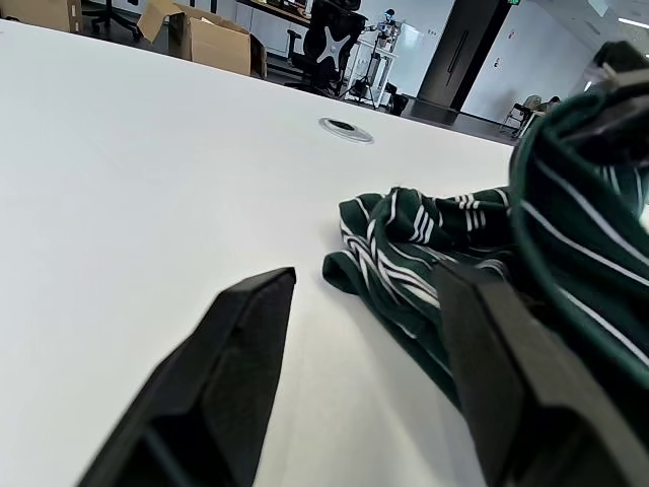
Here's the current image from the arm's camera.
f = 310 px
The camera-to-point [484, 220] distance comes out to 21 centimeters.
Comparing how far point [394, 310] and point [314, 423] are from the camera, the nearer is point [314, 423].
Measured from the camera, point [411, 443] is 11 centimeters away.
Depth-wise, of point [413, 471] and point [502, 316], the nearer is point [502, 316].
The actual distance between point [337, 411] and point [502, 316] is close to 8 centimeters.
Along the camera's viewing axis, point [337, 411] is 12 centimeters out.
